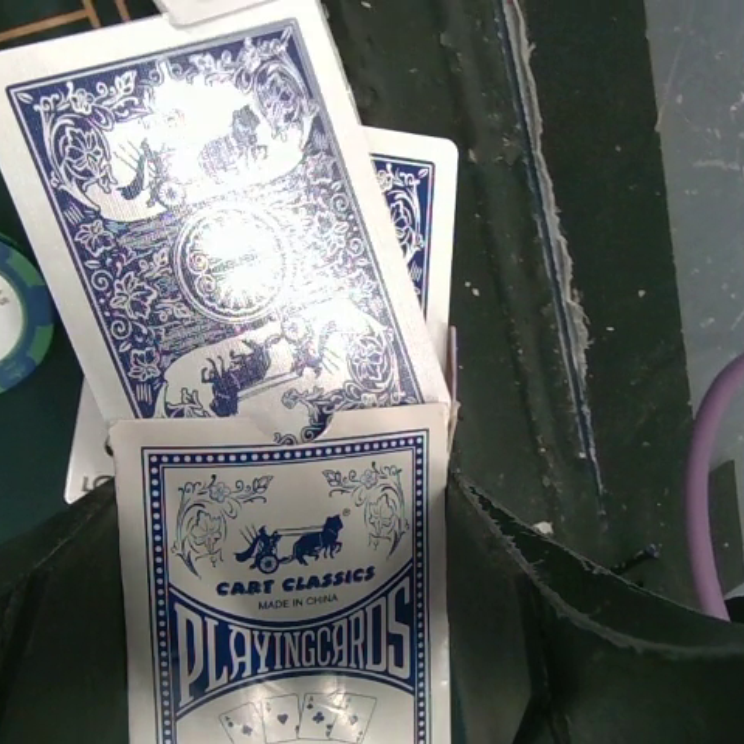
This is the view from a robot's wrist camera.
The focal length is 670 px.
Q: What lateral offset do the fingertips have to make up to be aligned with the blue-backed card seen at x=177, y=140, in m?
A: Left by 0.019 m
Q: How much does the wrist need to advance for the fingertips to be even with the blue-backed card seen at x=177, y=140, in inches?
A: 1.1 in
